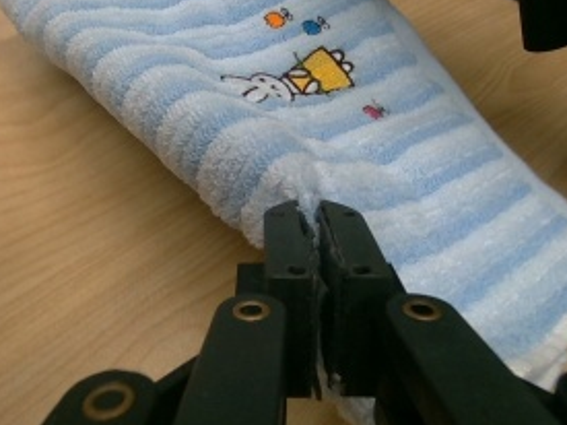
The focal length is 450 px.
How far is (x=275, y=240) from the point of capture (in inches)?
3.62

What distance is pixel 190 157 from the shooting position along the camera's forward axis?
14.3 cm

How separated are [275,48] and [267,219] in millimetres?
122

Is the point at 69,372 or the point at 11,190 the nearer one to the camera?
the point at 69,372

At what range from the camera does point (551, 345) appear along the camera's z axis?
0.144 metres

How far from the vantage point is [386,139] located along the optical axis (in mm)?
180

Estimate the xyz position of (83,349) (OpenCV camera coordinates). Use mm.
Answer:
(-61, 42, 132)

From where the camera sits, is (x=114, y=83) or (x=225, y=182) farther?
(x=114, y=83)

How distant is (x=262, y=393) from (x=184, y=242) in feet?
0.372

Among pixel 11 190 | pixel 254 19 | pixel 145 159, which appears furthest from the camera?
pixel 254 19

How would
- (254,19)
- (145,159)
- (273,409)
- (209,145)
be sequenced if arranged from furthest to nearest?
(254,19) > (145,159) > (209,145) > (273,409)

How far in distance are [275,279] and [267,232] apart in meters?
0.019

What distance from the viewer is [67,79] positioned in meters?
0.204

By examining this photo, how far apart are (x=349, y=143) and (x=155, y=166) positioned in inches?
3.10

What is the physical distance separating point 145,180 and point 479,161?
13.3cm

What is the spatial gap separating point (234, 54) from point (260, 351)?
16.1 centimetres

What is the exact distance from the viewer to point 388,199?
6.42 inches

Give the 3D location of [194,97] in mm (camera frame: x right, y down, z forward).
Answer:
(-29, -38, 147)

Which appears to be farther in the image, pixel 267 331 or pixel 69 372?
pixel 69 372

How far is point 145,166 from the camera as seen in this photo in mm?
181

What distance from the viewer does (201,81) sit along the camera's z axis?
161 mm

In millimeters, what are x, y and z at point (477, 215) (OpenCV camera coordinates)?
(72, 1, 170)

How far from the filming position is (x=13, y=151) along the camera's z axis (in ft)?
0.567
